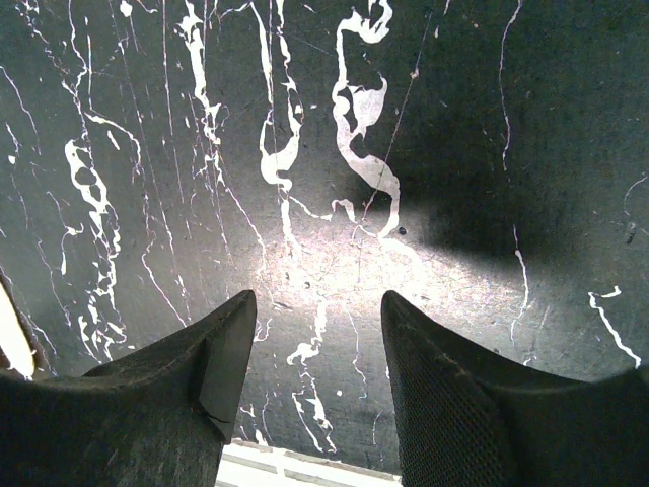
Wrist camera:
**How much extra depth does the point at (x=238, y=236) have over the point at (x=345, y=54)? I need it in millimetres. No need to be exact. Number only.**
50

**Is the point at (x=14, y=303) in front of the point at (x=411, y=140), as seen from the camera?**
no

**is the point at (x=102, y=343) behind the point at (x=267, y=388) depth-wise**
yes

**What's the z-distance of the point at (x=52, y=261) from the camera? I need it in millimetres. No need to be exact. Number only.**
272

